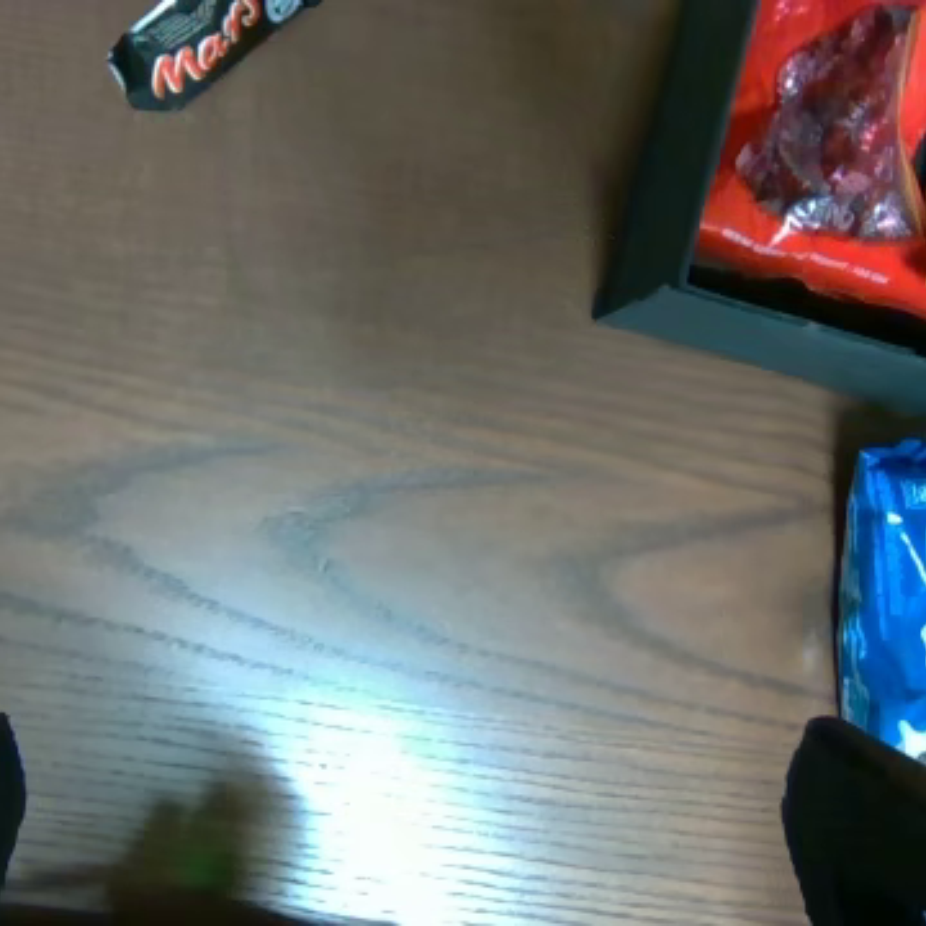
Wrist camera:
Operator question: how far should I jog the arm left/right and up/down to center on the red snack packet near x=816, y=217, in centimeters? right 14 centimetres, then up 2 centimetres
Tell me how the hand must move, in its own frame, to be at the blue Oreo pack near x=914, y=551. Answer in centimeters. right 18 centimetres, then down 8 centimetres, then forward 18 centimetres
